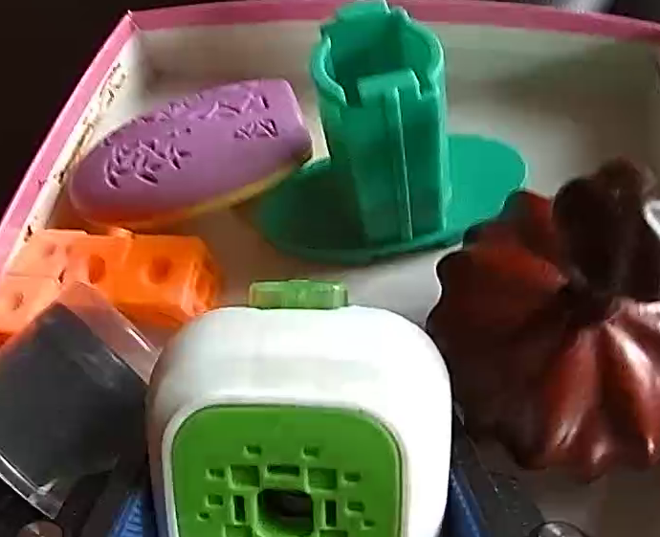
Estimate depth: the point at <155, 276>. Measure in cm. 14.5
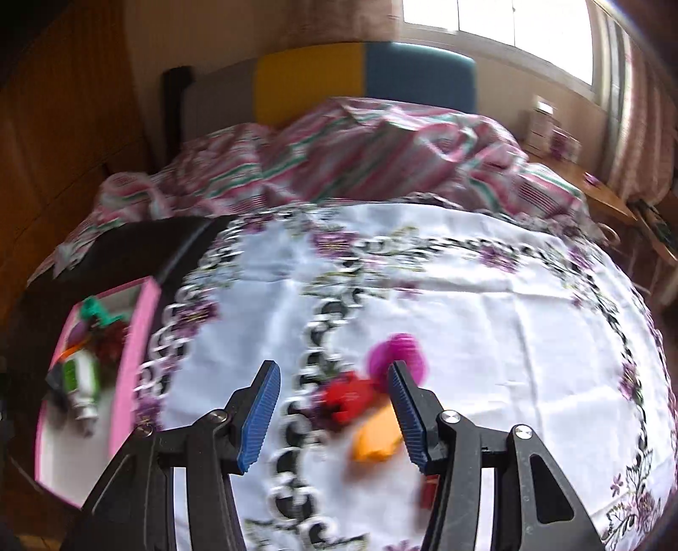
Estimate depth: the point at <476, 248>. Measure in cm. 32.4
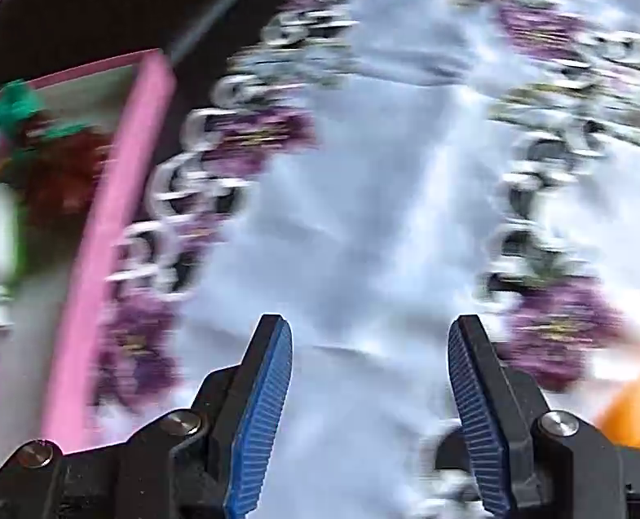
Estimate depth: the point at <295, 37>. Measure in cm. 31.9
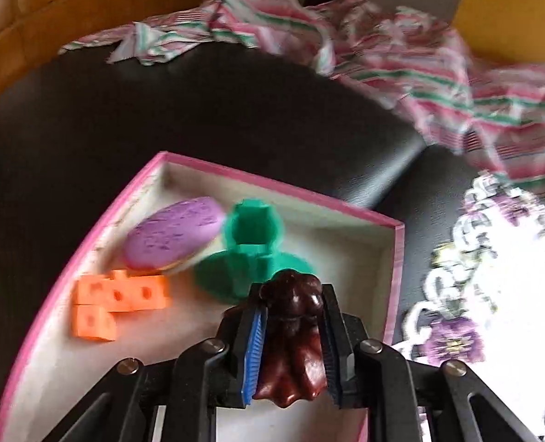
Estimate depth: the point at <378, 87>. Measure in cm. 40.0
